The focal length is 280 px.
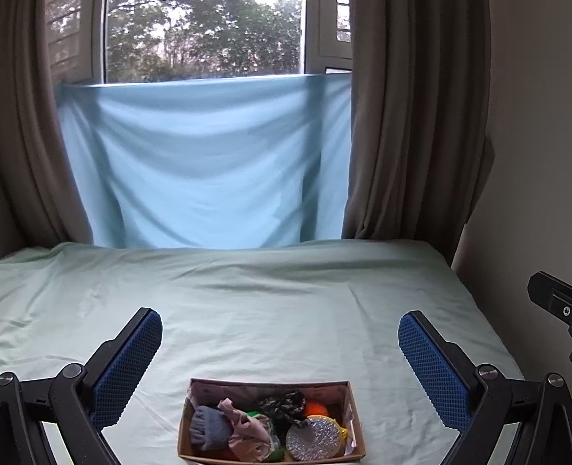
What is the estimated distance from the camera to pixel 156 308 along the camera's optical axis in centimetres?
72.0

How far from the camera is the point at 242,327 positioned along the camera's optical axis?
689 millimetres

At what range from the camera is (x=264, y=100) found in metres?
0.938

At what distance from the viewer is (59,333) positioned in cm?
58.3

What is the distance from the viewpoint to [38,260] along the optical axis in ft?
2.601

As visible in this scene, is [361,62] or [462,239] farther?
[462,239]

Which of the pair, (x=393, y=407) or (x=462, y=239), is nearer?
(x=393, y=407)

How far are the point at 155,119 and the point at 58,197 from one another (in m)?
0.497

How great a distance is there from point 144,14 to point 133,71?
0.241 metres

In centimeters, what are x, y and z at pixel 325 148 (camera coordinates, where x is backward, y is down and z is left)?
(-105.5, -32.4, -15.5)

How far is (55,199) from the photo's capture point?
0.828m

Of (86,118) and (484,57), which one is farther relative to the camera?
(86,118)

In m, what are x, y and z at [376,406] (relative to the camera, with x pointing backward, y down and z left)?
(-0.494, 0.367, -0.195)

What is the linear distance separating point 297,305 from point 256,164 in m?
0.555

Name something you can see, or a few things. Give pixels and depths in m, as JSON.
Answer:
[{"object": "blue-grey sock", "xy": [209, 428], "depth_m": 0.376}, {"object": "pink cloth", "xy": [248, 433], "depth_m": 0.370}, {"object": "dark patterned cloth", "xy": [284, 404], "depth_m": 0.440}, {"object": "orange ball", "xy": [318, 408], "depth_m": 0.449}, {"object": "bed", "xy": [281, 299], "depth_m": 0.782}, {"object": "light blue sheet", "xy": [208, 165], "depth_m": 1.025}]

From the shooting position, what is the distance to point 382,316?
725 mm

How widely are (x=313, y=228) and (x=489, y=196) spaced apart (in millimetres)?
748

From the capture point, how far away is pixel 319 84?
92.9cm
